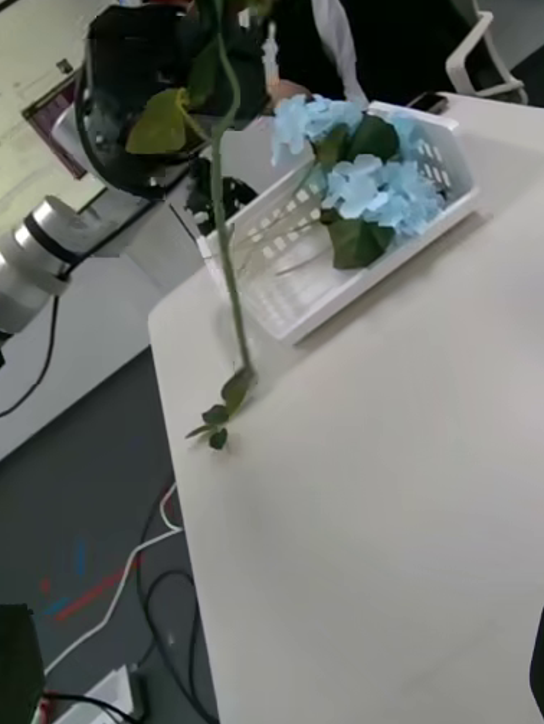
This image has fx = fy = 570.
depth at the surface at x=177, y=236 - 2.483 m
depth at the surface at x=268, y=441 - 0.678 m
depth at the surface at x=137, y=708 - 1.419 m
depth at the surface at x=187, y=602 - 1.618 m
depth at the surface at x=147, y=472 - 2.138 m
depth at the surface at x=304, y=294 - 0.840 m
